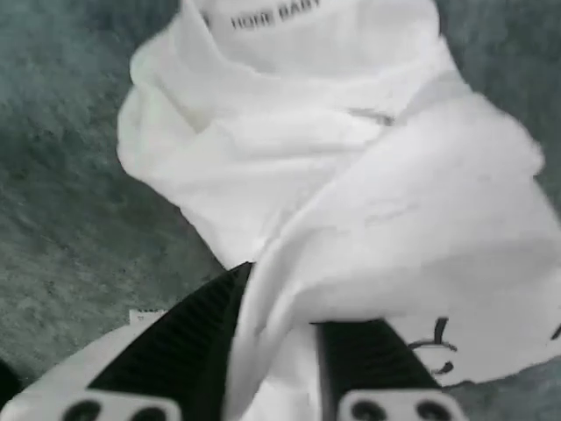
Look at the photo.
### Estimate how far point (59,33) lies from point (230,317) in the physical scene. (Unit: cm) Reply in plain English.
It's about 11.8 cm.

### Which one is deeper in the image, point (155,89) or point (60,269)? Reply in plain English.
Point (60,269) is the farther one.

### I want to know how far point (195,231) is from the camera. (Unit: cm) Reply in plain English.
17.9 cm from the camera.

